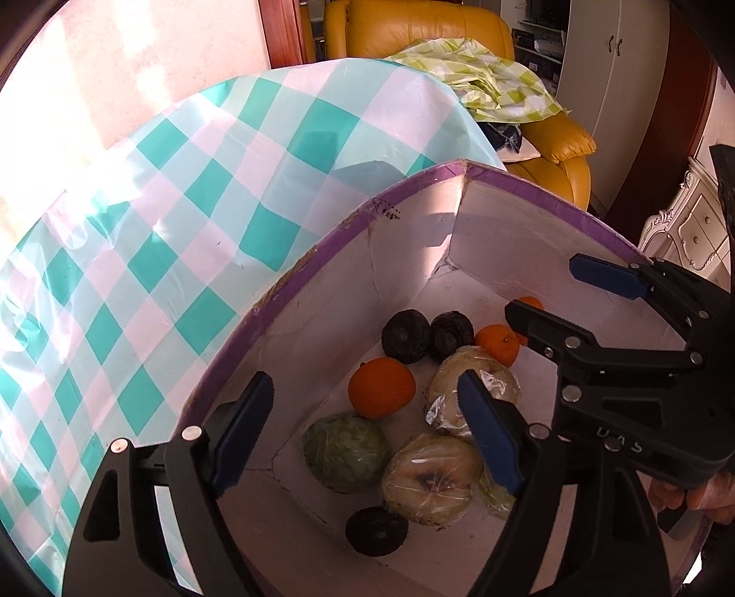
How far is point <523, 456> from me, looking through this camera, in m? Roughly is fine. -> Its depth is about 0.06 meters.
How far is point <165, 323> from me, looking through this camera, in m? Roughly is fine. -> Its depth is about 0.24 meters.
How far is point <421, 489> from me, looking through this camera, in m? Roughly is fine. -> Its depth is about 0.14 meters.
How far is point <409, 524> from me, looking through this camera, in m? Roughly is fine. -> Its depth is about 0.15 meters.
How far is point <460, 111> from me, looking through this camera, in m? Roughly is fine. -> Its depth is about 0.17 meters.
